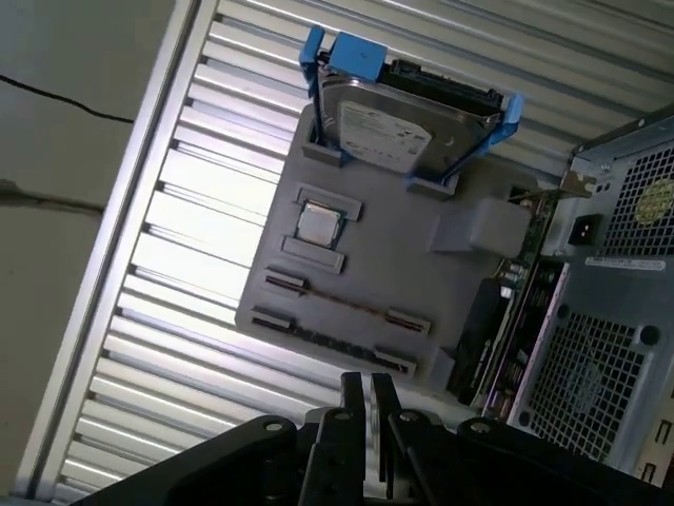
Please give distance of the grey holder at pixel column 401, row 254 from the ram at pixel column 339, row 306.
The distance is about 7.0cm.
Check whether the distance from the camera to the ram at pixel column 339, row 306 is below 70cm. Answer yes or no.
yes
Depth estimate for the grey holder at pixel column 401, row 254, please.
I'd say 36.0cm.
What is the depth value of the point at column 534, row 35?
Estimated at 36.7cm.
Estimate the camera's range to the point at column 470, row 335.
31.7cm.
